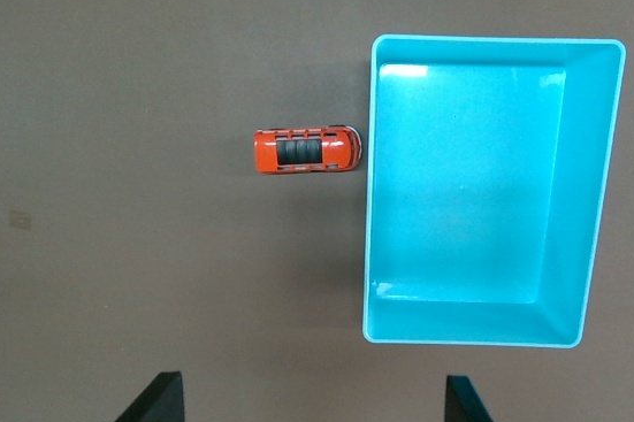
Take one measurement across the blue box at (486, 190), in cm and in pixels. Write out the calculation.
Real size ≈ 25.4 cm
Opposite edges: (368, 187), (603, 193)
Apparent size = √((603 - 368)² + (193 - 187)²) = 235 px
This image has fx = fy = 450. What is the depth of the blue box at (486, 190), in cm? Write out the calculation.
Distance from the camera = focal length · real size / apparent size = 450 · 25.4 / 235 = 48.6 cm
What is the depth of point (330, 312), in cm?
59.1
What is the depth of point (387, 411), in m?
0.622
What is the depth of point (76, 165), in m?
0.556
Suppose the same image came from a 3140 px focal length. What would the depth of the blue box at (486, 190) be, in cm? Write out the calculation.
Distance from the camera = focal length · real size / apparent size = 3140 · 25.4 / 235 = 339.4 cm
